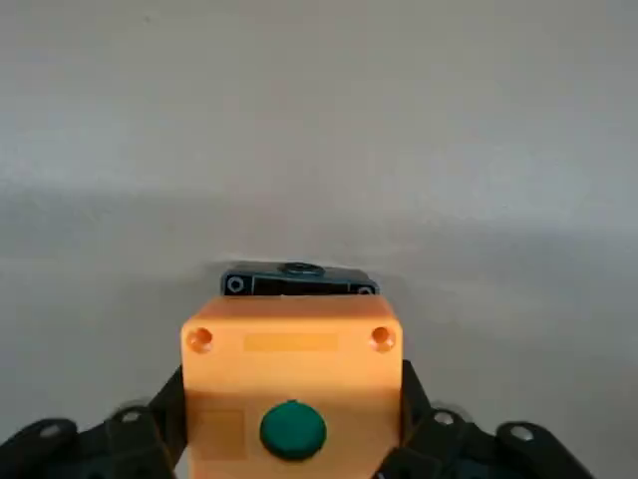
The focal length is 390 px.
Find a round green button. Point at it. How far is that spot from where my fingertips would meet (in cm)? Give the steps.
Where the fingertips would meet: at (300, 370), depth: about 15.6 cm
Round green button: at (293, 428), depth: about 12.4 cm
Forward = object depth - fingertip depth = 12.4 - 15.6 = -3.2 cm
Right of the fingertips: about 0.0 cm
Down from the fingertips: about 0.8 cm
Total distance = sqrt(forward^2 + right^2 + down^2) = sqrt((-3.2)^2 + 0.0^2 + 0.8^2) = 3.3 cm
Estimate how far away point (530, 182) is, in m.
0.20
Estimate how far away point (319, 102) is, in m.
0.19
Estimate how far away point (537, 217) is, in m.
0.20
